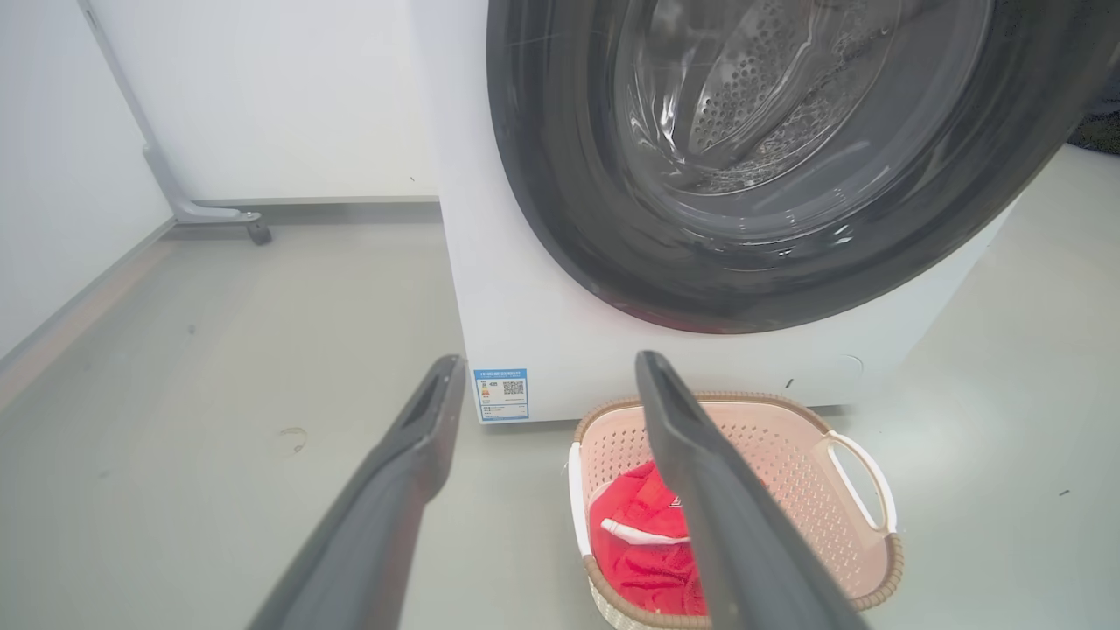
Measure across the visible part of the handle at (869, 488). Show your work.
Physical size ≈ 10.9 cm
Edge pixels: (837, 432), (894, 532)
Size in the image = √((894 - 837)² + (532 - 432)²) = 115 px
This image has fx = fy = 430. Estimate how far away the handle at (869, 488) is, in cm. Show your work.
Depth = focal length · physical size / size in the image = 430 · 10.9 / 115 = 40.8 cm
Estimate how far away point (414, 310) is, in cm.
88.4
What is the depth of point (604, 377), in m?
0.584
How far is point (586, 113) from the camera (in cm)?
34.4
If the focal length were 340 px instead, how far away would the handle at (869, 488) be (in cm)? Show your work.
Depth = focal length · physical size / size in the image = 340 · 10.9 / 115 = 32.2 cm
